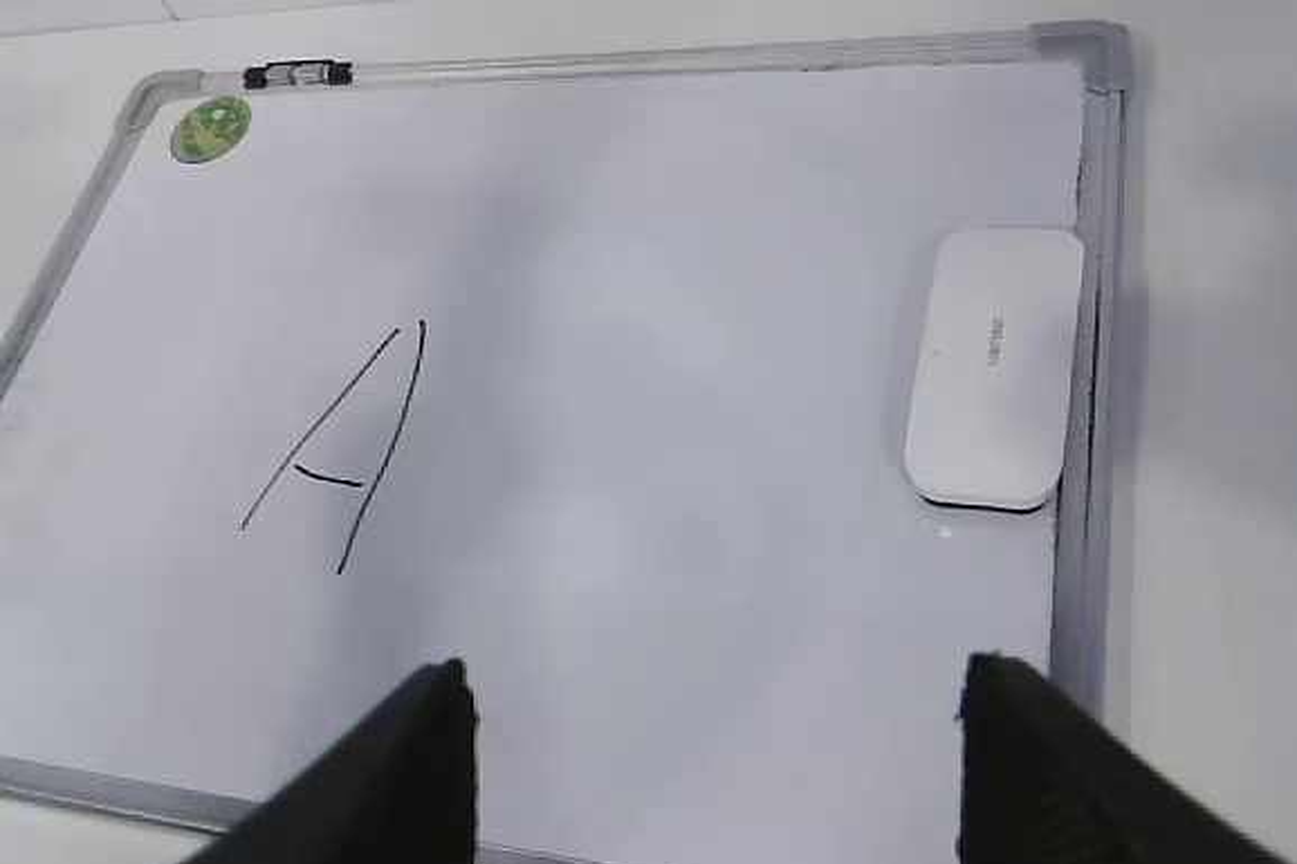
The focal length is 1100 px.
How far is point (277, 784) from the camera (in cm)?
46.9
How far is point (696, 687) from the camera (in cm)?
44.3
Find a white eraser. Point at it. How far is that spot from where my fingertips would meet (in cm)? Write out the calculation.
Where the fingertips would meet: at (712, 728), depth: about 12.1 cm
White eraser: at (999, 337), depth: about 45.1 cm
Forward = object depth - fingertip depth = 45.1 - 12.1 = 33.0 cm
Right of the fingertips: about 11.4 cm
Down from the fingertips: about -9.1 cm
Straight-line distance = sqrt(forward^2 + right^2 + down^2) = sqrt(33.0^2 + 11.4^2 + (-9.1)^2) = 36.1 cm
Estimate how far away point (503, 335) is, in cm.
54.9
